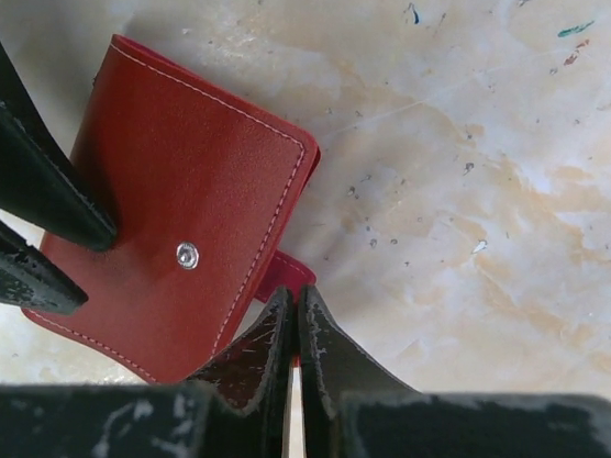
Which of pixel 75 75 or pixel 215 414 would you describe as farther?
pixel 75 75

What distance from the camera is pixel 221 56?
157mm

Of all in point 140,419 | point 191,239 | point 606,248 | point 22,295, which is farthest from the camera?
point 606,248

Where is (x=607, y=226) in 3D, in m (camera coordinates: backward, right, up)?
(-0.171, 0.110, 0.001)

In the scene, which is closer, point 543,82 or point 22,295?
point 22,295

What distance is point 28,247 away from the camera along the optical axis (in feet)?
0.39

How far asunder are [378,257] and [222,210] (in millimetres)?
64

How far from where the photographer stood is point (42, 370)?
0.20 meters

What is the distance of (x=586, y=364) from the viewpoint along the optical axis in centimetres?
18.8

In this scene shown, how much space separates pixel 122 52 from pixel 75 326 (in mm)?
94

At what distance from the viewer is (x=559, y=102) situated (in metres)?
0.16

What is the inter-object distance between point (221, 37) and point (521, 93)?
3.98 inches

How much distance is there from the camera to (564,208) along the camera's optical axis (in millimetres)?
169

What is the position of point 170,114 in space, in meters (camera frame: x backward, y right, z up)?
(-0.141, -0.040, 0.034)

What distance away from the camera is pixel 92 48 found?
157 mm

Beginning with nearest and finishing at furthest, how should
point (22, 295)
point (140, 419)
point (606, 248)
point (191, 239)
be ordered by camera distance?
1. point (140, 419)
2. point (22, 295)
3. point (191, 239)
4. point (606, 248)

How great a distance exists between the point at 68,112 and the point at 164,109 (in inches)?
1.83

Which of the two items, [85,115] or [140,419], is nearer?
[140,419]

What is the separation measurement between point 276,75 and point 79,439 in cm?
14.3

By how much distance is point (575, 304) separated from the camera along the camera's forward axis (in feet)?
0.59

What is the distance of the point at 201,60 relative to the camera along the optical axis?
157 millimetres

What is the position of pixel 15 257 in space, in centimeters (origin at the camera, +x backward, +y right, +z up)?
(-11.5, -7.0, -0.7)

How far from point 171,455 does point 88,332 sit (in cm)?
15.1
